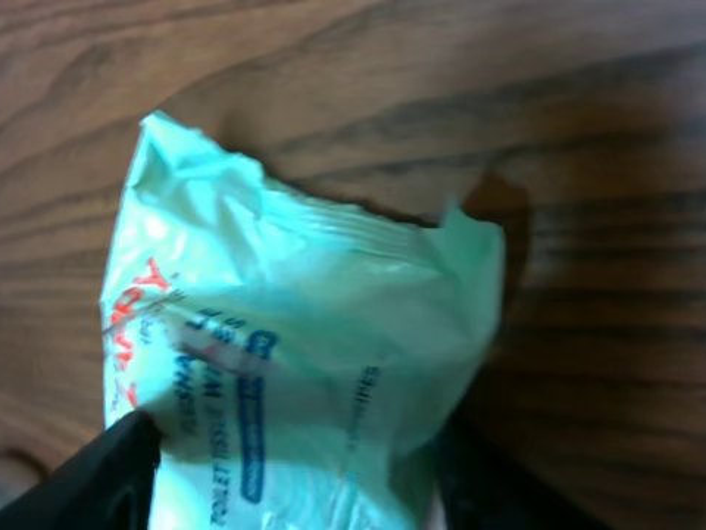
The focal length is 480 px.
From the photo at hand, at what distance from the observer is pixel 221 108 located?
10.8 centimetres

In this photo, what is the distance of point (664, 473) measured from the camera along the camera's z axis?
8.6 cm

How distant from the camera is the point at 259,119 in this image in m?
0.104

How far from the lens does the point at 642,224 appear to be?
8.1 cm

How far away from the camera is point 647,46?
0.076 m

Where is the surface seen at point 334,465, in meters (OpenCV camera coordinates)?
(-0.003, 0.035, 0.083)

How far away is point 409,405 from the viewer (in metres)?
0.081

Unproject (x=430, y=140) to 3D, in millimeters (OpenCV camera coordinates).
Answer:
(14, -23, 91)

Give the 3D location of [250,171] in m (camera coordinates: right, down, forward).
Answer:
(-0.021, -0.019, 0.094)

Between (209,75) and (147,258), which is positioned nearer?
(147,258)

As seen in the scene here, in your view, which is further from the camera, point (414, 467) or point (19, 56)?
point (19, 56)

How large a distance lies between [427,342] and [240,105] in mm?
67

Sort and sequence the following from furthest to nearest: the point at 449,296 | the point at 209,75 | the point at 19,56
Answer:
the point at 19,56 > the point at 209,75 > the point at 449,296

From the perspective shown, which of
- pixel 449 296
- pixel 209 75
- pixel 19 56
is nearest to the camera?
pixel 449 296

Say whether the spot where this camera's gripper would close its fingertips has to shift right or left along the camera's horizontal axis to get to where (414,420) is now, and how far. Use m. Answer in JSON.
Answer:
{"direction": "right", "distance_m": 0.019}

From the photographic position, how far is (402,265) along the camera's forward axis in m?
0.084

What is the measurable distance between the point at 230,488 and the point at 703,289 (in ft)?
0.283

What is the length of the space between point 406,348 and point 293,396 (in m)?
0.020

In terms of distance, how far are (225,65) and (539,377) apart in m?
0.092

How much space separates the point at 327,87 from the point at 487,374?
6.5 centimetres

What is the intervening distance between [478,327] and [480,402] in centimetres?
2.3

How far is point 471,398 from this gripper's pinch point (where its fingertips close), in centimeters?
3.3

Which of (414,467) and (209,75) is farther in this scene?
(209,75)

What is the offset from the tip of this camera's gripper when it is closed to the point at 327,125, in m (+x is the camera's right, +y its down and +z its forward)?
(0.004, -0.063, 0.004)

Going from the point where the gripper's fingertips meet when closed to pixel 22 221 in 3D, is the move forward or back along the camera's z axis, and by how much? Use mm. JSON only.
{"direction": "forward", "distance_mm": 52}

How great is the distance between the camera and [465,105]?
87 millimetres

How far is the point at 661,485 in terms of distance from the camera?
0.285 feet
